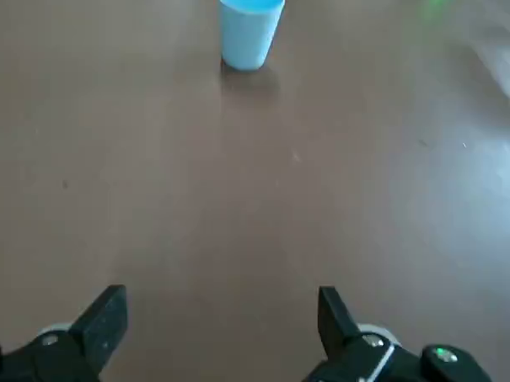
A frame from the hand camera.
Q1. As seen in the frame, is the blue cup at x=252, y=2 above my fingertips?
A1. Yep

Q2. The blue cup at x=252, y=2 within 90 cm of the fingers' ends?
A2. Yep

